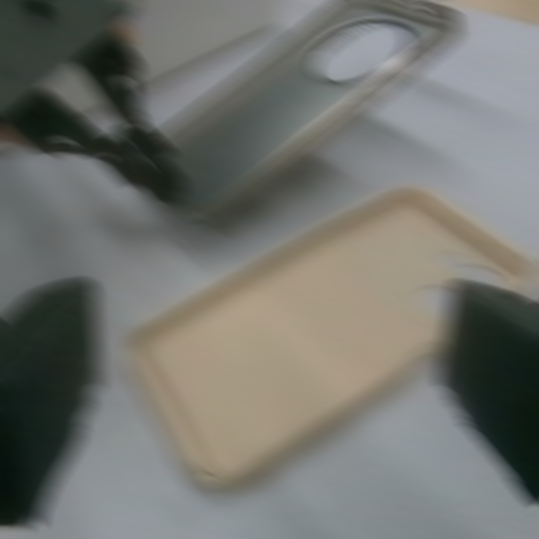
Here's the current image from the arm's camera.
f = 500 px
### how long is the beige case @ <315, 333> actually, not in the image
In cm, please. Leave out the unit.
17.1

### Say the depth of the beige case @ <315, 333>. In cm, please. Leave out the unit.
21.6

